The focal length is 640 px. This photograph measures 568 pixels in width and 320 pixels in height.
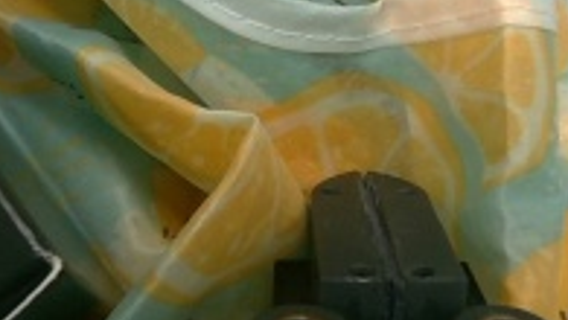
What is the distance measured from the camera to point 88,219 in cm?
8.4

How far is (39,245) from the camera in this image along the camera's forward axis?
58 millimetres

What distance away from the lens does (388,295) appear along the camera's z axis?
0.07 meters

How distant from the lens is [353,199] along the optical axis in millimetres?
91
